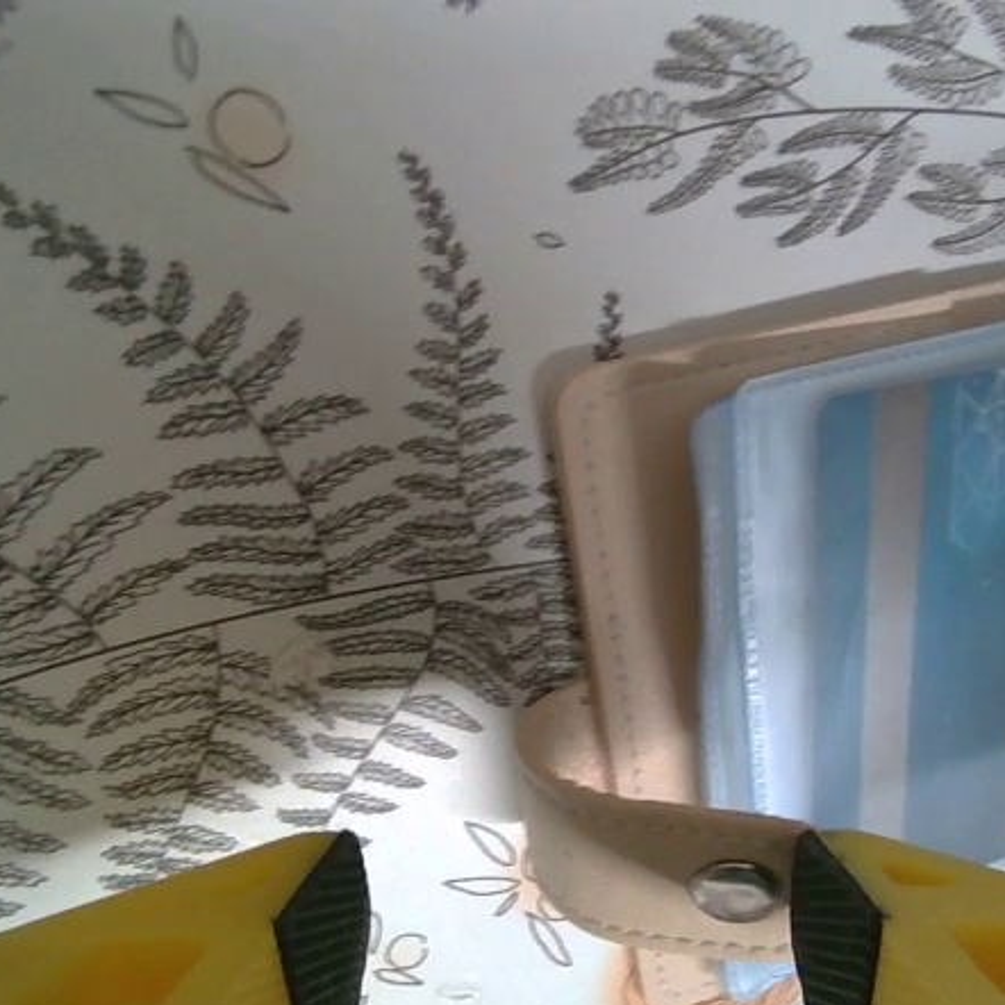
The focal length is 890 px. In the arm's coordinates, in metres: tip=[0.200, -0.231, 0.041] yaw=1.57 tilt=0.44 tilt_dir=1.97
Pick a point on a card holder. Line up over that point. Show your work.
Card holder: pixel (624, 835)
Where the gripper would land: (524, 793)
Gap right in the picture ≈ 0.008 m
Gap up in the picture ≈ -0.001 m
Picture right, in the arm's axes = (cos(yaw), sin(yaw)) = (cos(1.57), sin(1.57)) = (0.001, 1.000)
Picture up, in the arm's axes = (-sin(yaw), cos(yaw)) = (-1.000, 0.001)
Move = gap right · picture right + gap up · picture up = 0.008 · (0.001, 1.000) + (-0.001) · (-1.000, 0.001) = (0.001, 0.008) m
New position = tip + move = (0.200, -0.231) + (0.001, 0.008) = (0.201, -0.223) m
Length of the move = √(0.001² + 0.008²) = 0.008 m
Lined up before moving (within 0.02 m)? 0.008 < 0.02, so yes
